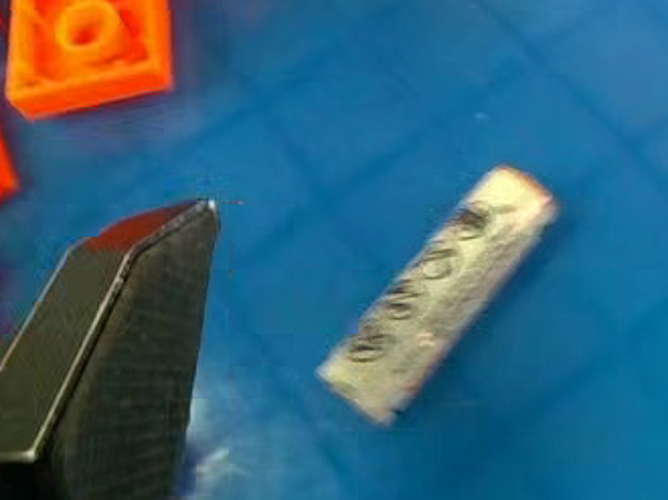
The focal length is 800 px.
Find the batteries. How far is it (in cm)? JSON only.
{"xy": [440, 290], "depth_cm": 13.8}
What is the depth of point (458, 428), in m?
0.14
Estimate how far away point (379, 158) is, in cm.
16.3
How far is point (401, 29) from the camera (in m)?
0.17
